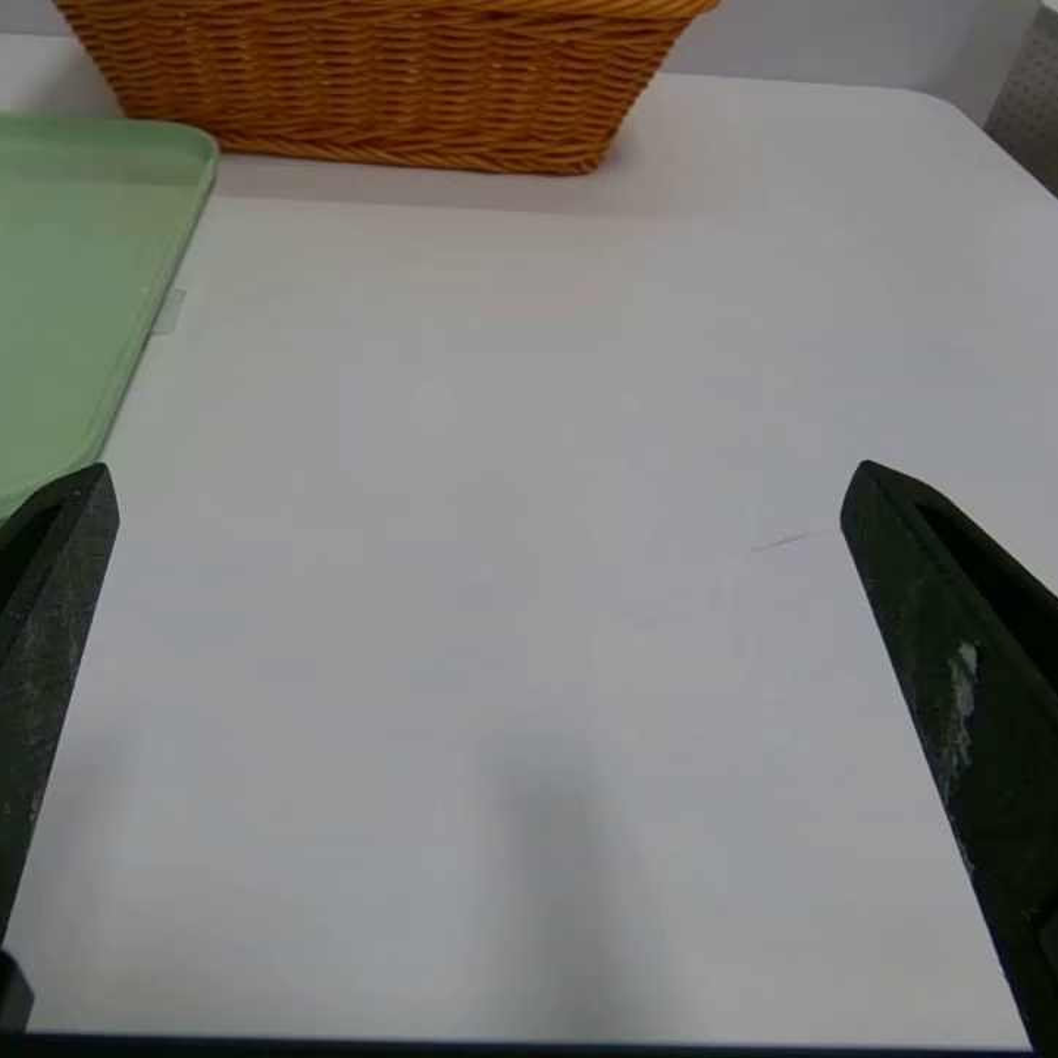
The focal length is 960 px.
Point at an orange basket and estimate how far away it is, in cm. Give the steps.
Position in the image: (487, 85)
Edges: (110, 86), (644, 86)
Apparent span = 644 − 110 = 534 px
Real span ≈ 23.7 cm
Depth = focal length × real span / apparent span = 960 × 23.7 / 534 = 42.6 cm
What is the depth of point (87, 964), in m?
0.179
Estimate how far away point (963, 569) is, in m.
0.096
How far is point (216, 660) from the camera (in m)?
0.233
